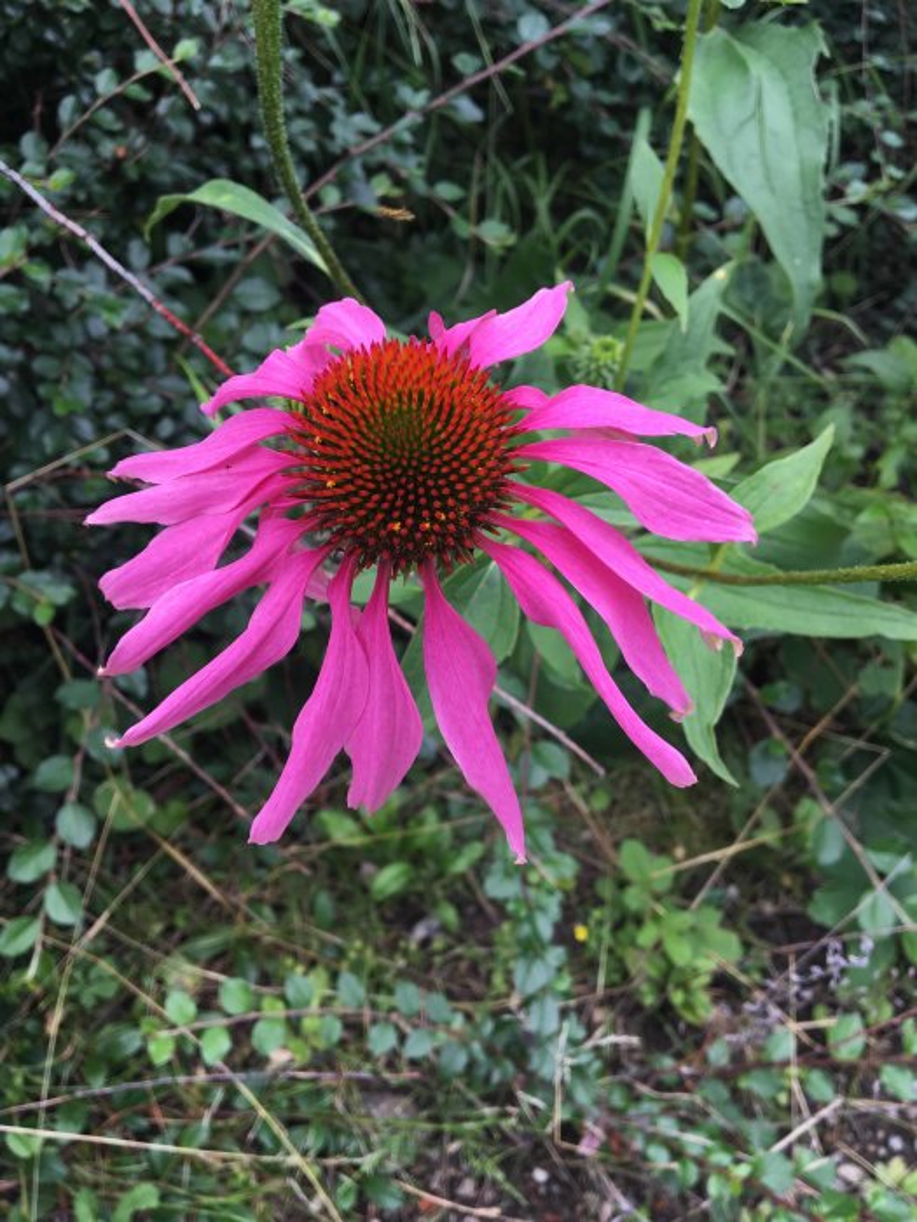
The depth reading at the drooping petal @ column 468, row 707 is 29.6 cm.
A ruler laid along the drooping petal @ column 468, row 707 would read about 5.4 cm.
